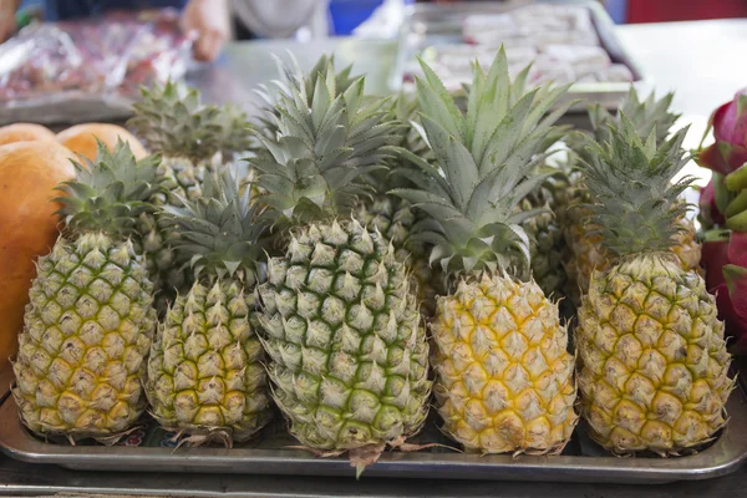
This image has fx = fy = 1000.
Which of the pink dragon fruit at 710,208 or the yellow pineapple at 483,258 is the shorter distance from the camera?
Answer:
yellow pineapple
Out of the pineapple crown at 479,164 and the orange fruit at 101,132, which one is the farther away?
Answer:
orange fruit
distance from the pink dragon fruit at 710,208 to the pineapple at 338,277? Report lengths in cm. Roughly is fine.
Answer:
36
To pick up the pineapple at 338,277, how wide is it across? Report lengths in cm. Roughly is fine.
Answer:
10
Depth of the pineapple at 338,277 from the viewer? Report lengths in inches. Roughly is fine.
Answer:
28
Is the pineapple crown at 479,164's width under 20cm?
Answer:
Yes.
